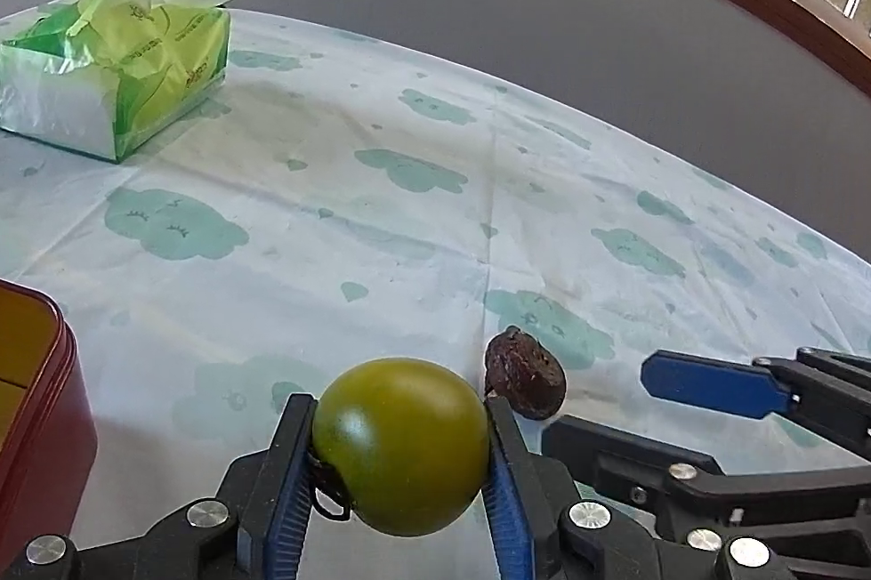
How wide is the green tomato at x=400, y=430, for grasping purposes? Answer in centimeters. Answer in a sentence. A grasp on the green tomato at x=400, y=430 requires a jaw opening of about 3.1 centimeters.
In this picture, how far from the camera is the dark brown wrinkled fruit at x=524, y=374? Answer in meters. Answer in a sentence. The depth of the dark brown wrinkled fruit at x=524, y=374 is 0.185 meters.
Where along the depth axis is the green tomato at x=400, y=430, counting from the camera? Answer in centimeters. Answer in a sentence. Looking through the camera, the green tomato at x=400, y=430 is about 9.7 centimeters away.
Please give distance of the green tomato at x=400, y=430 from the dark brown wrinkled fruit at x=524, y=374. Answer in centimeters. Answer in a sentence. Going straight from the green tomato at x=400, y=430 to the dark brown wrinkled fruit at x=524, y=374 covers 9.9 centimeters.
